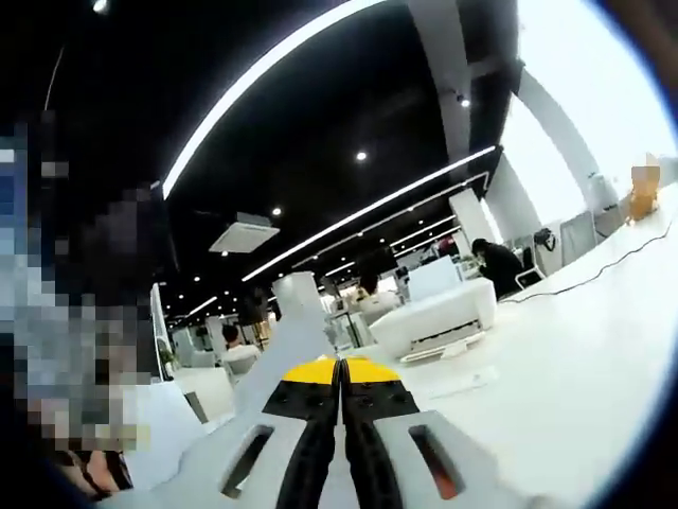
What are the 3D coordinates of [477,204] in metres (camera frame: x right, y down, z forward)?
(3.388, -1.311, 4.657)

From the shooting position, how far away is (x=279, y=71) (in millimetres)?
1392

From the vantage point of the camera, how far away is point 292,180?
2.94 meters

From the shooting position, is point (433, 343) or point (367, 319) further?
point (367, 319)

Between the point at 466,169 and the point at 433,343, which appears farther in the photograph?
the point at 466,169

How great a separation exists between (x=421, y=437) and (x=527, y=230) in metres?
5.08

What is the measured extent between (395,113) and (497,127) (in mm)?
2129

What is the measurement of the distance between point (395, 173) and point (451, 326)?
3.33 metres

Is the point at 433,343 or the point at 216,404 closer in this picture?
the point at 433,343

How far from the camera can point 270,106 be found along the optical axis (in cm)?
173.4

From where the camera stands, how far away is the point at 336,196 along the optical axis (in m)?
3.64

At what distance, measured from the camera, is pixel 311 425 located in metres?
0.06

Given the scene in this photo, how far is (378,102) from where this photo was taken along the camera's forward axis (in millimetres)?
2032

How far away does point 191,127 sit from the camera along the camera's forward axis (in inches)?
60.52

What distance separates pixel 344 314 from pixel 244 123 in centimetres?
304.8

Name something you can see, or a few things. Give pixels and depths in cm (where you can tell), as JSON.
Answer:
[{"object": "boxy white printer", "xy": [436, 319], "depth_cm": 64.5}, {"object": "smooth white bench", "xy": [572, 351]}, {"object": "pale sheet", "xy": [278, 355]}]

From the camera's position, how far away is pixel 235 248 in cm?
349.7

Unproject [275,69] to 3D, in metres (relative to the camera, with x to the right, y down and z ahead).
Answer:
(-0.549, -1.618, 1.359)
